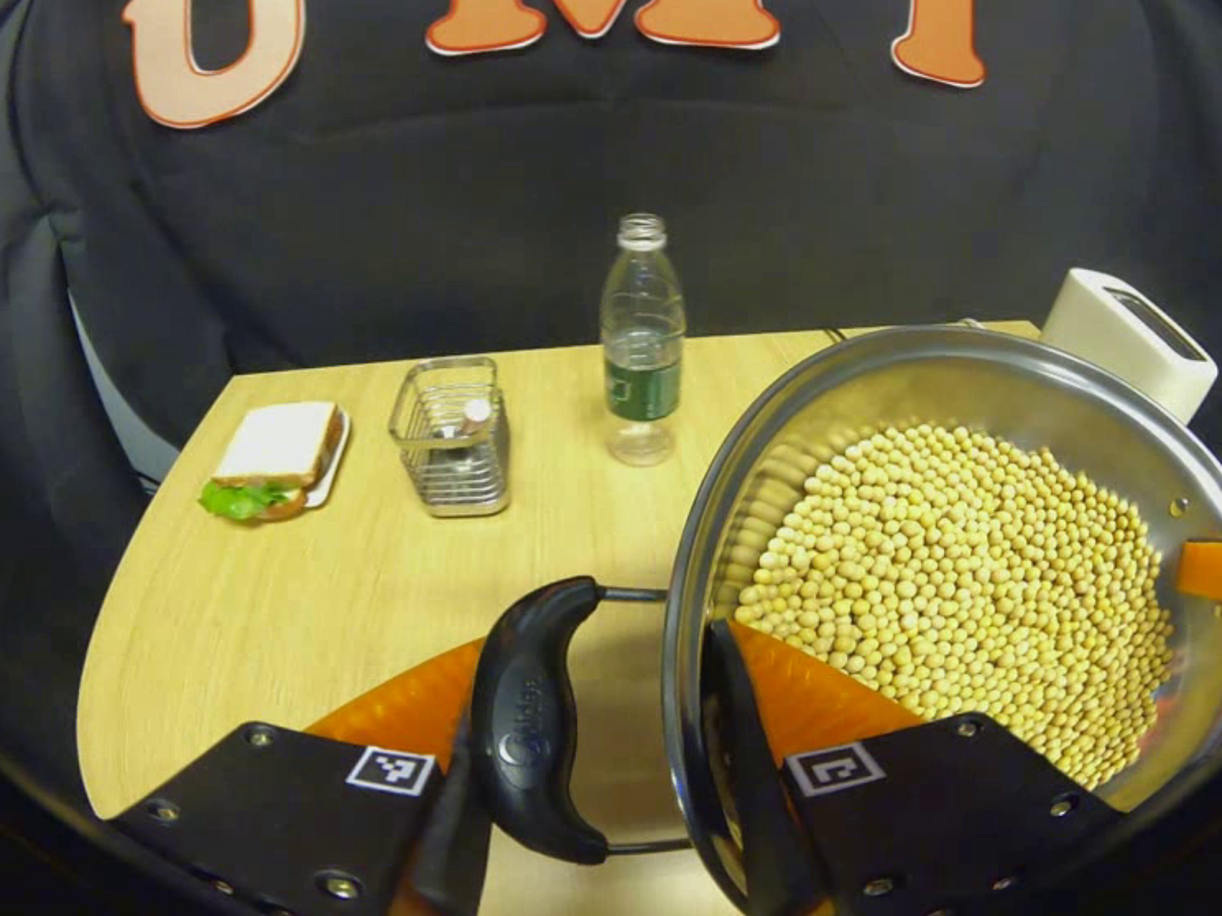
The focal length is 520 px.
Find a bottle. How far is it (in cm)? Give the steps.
Location: (643, 296)
Opposite edges: (602, 339), (683, 339)
Span in pixels = 683 − 602 = 81 px
Actual span ≈ 5.8 cm
Distance from the camera = focal length × actual span ÷ span in pixels = 520 × 5.8 ÷ 81 = 37.2 cm
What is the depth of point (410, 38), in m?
0.409
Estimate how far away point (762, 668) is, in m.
0.104
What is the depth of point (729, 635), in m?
0.122
